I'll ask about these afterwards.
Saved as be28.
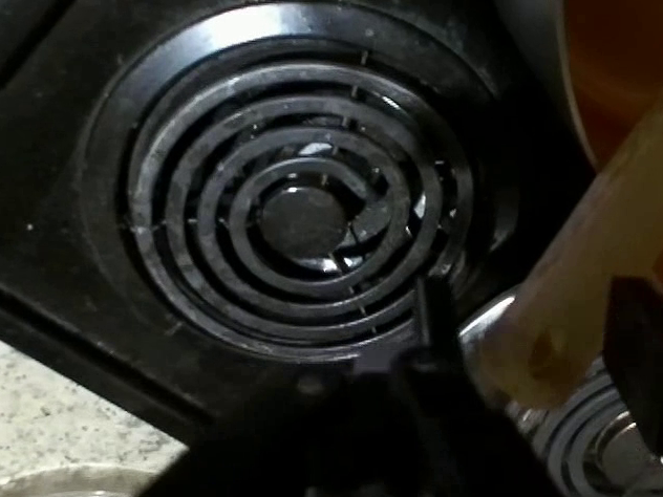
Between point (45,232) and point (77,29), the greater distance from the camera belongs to point (45,232).
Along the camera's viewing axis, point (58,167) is 32.1 centimetres out.
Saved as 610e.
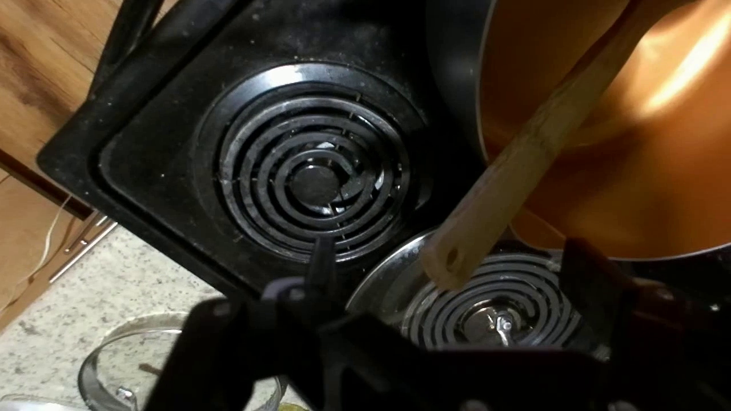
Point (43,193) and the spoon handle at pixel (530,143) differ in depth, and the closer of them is the spoon handle at pixel (530,143).
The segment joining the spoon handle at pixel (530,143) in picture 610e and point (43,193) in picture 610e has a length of 147.7 centimetres.
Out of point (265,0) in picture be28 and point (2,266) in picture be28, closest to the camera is point (265,0) in picture be28.
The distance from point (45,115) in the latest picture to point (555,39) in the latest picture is 152.5 centimetres.
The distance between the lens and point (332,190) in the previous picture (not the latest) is 32.4 centimetres.
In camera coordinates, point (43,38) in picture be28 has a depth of 29.3 centimetres.
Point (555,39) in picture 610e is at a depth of 28.3 centimetres.
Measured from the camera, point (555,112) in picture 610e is 18.4 centimetres away.
